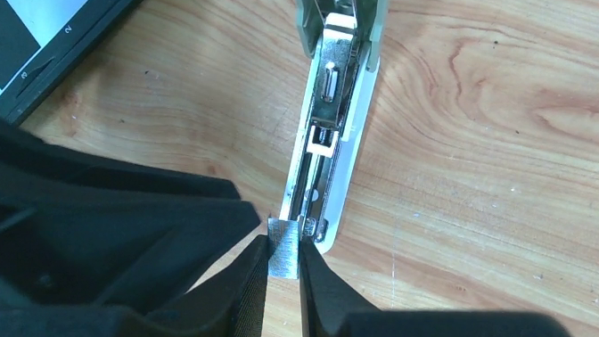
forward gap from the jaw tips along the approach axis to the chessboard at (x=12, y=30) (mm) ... 101
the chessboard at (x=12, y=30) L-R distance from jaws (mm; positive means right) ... -137
